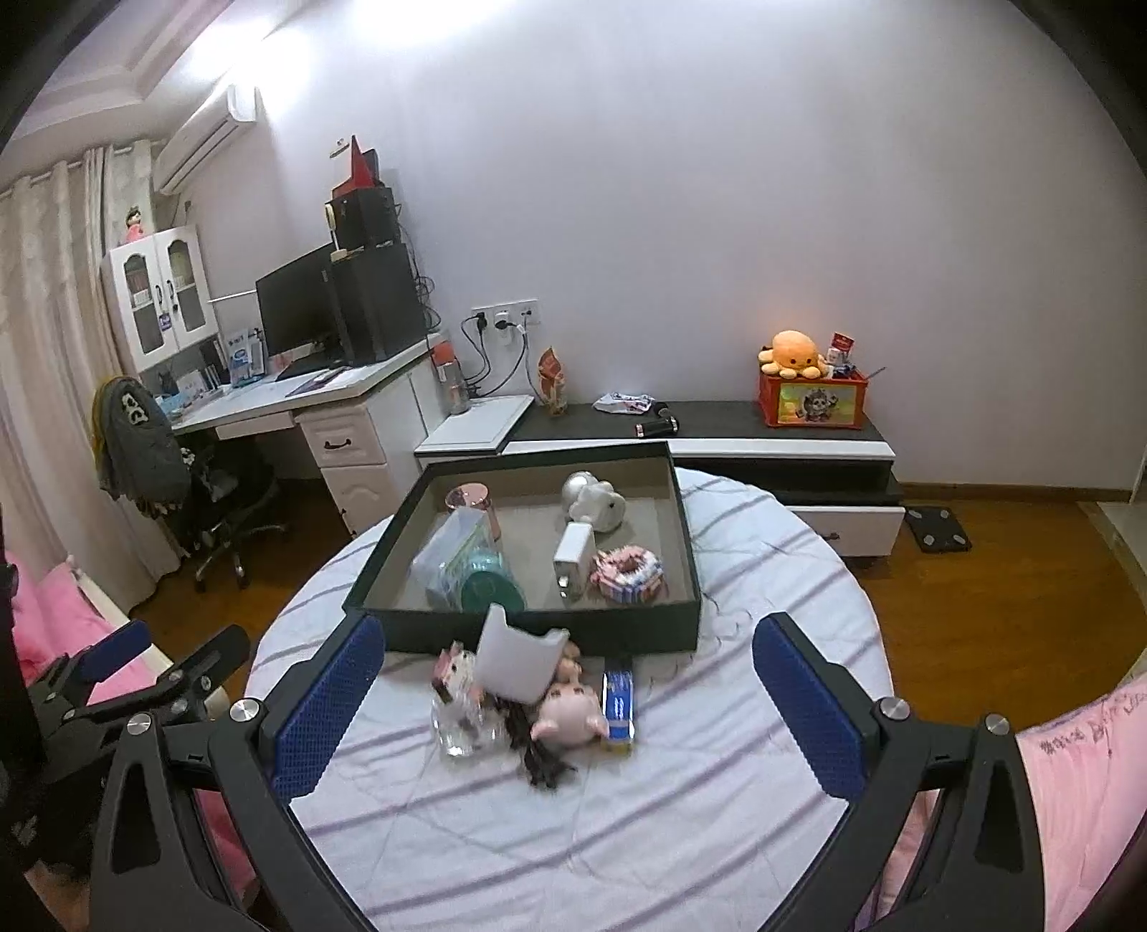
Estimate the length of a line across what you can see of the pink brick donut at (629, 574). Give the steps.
Real size ~ 6.0 cm
Opposite edges: (591, 574), (664, 574)
Apparent size = 664 - 591 = 73 px
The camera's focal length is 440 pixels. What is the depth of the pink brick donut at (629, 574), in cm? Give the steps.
Depth = focal length * real size / apparent size = 440 * 6.0 / 73 = 36.2 cm
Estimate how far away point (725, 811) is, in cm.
19.4
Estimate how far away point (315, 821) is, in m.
0.204
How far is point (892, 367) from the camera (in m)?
1.185
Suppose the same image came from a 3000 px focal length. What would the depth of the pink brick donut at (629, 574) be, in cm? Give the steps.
Depth = focal length * real size / apparent size = 3000 * 6.0 / 73 = 246.6 cm
